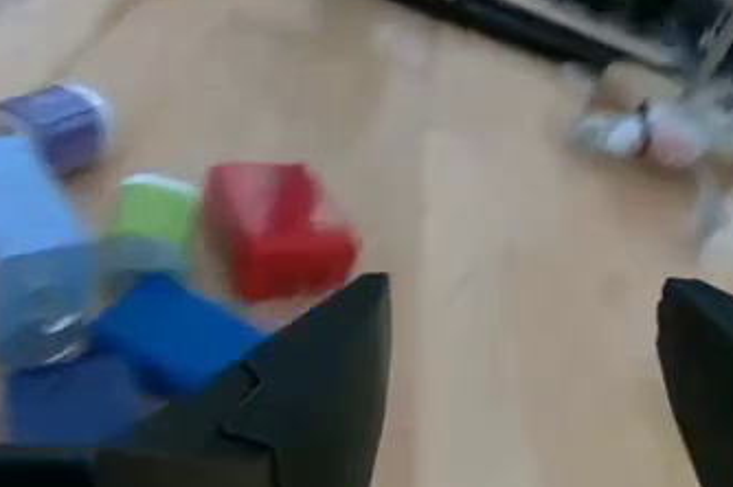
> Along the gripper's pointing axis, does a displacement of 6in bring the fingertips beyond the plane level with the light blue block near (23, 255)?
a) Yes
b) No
a
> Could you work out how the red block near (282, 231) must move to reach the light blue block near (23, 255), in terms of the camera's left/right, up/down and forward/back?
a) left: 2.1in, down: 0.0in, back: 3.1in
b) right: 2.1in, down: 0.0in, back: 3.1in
a
